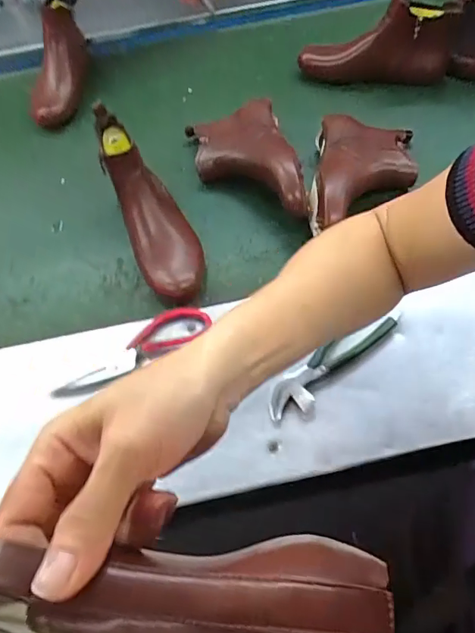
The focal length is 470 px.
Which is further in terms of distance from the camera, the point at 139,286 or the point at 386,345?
the point at 139,286

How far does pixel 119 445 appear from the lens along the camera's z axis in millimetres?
197

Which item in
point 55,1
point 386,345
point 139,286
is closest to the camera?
point 386,345

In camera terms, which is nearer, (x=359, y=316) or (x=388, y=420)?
(x=359, y=316)

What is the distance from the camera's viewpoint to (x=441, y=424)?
488 mm

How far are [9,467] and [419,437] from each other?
43.6 cm

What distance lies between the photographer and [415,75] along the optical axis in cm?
85.7

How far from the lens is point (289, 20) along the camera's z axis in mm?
1004

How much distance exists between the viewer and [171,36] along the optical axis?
105.0cm

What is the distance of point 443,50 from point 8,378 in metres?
0.860

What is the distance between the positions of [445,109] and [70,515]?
830 mm

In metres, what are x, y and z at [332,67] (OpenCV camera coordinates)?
(0.180, -0.468, 0.875)

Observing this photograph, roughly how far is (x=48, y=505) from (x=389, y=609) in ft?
0.478

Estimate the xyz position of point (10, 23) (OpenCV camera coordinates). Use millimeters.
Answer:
(-539, -699, 1140)

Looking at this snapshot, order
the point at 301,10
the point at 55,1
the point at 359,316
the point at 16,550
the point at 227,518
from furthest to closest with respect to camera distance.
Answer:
the point at 301,10 → the point at 55,1 → the point at 227,518 → the point at 359,316 → the point at 16,550

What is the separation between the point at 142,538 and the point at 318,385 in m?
0.339

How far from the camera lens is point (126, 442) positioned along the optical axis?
0.198m

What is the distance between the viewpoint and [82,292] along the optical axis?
67.9 cm

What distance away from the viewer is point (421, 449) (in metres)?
0.474

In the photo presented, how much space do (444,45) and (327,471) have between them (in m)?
0.746

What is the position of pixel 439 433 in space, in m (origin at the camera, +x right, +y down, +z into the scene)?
(0.212, 0.122, 0.484)

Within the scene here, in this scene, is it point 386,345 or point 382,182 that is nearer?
point 386,345

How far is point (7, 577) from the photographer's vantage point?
0.177 metres
